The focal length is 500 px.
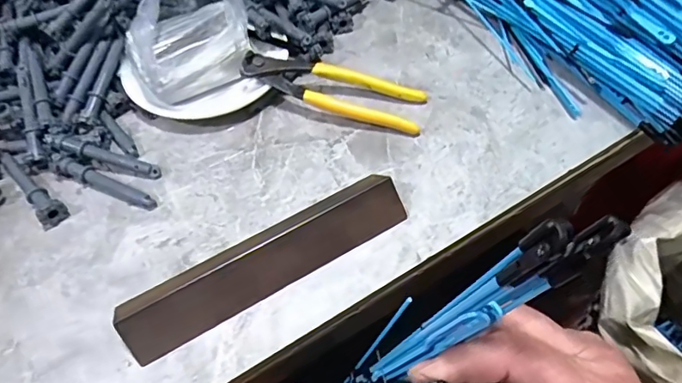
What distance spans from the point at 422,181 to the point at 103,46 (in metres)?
0.315

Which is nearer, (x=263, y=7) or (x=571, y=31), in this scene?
(x=571, y=31)

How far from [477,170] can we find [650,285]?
0.301 metres

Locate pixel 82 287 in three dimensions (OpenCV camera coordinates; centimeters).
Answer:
(-19.2, 7.1, 36.9)

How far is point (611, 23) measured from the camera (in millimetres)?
435

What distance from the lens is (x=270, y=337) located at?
1.118ft

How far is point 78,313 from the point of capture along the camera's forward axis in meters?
0.357

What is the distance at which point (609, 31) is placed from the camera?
1.433 ft

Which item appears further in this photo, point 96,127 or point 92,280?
point 96,127

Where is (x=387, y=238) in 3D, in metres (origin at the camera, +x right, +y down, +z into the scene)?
(0.036, 0.036, 0.381)

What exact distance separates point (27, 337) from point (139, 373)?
0.089 metres

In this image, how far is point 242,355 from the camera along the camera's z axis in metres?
0.334

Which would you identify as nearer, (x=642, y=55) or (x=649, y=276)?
(x=642, y=55)

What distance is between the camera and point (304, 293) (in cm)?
35.9

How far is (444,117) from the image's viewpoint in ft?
1.475

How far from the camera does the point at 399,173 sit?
1.362 feet

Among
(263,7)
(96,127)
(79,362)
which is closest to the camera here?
(79,362)

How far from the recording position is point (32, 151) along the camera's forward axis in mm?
424

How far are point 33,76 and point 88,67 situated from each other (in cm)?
4.8

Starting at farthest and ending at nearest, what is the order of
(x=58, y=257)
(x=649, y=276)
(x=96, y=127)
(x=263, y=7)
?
(x=649, y=276) → (x=263, y=7) → (x=96, y=127) → (x=58, y=257)

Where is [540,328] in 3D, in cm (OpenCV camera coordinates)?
(8.6, 5.9, 21.5)

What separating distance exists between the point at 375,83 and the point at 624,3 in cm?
22.2

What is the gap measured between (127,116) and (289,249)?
228mm
